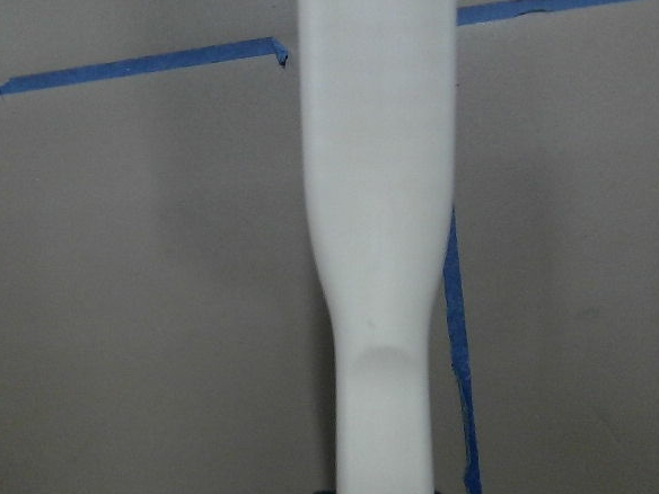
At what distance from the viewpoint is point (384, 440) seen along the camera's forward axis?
11.1 cm

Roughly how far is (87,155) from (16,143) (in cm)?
4.8

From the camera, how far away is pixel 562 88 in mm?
286

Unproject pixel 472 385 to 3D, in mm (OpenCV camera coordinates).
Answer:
(81, 78, 296)

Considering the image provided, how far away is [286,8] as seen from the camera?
0.302 metres

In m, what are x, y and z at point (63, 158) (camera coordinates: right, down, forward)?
(-0.164, -0.055, 0.321)

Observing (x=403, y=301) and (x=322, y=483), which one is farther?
(x=322, y=483)

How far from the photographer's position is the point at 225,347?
1.027 feet

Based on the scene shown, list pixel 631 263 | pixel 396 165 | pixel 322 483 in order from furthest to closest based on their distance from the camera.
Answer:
pixel 322 483 > pixel 631 263 > pixel 396 165

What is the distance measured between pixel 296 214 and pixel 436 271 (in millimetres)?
196

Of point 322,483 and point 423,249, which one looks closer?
point 423,249

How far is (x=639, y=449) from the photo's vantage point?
287mm

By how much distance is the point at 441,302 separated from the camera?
297 mm

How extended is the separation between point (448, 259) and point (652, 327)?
116 millimetres

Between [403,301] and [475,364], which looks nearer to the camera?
[403,301]

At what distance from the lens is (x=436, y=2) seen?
0.110 m

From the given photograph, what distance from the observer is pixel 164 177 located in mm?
314

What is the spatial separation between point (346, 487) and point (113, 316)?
250mm

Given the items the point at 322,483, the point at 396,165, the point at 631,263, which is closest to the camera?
the point at 396,165

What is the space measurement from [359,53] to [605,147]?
0.229 m

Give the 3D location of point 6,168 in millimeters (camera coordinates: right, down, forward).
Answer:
(-202, -49, 326)

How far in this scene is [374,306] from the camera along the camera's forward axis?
11.1 cm
